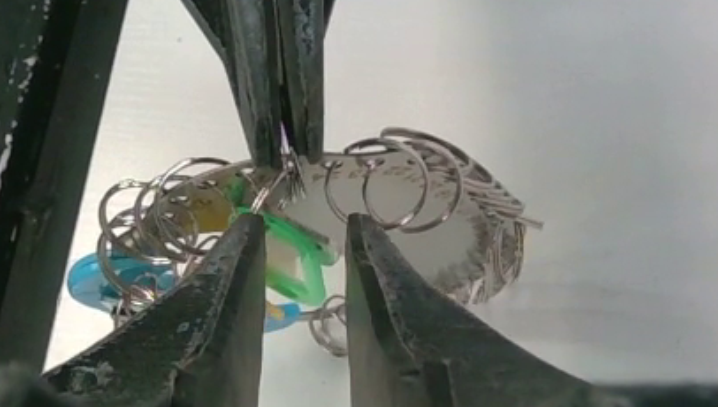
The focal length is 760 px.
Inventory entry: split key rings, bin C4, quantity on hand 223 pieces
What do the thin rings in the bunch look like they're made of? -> They seem to be made of shiny, silvery metal.
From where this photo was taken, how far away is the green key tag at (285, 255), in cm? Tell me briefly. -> The camera sees the green key tag at (285, 255) at a depth of 17.0 centimetres.
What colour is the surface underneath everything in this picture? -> Pale grey or off-white
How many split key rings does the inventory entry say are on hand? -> The entry lists 223 pieces on hand.
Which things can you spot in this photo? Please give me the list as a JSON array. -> ["dark gripper jaws", "silvery rings", "green plastic tag", "blue plastic pieces", "pale surface"]
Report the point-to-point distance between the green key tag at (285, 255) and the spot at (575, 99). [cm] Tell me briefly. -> Straight-line distance, the green key tag at (285, 255) to the spot at (575, 99): 23.1 centimetres.
